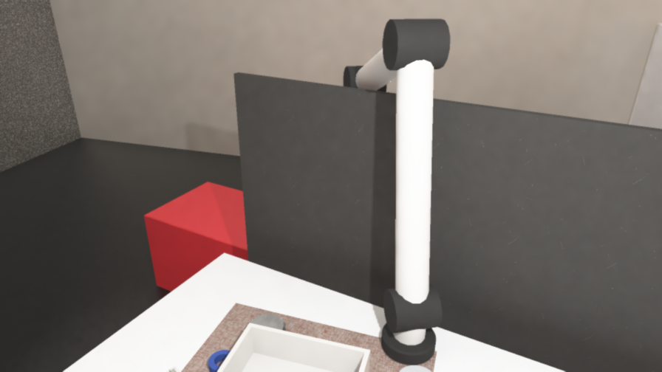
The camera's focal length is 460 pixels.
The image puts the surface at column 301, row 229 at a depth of 52.5 inches.
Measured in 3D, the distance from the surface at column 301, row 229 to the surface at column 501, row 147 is 23.8 inches.
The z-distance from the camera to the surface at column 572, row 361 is 42.6 inches.
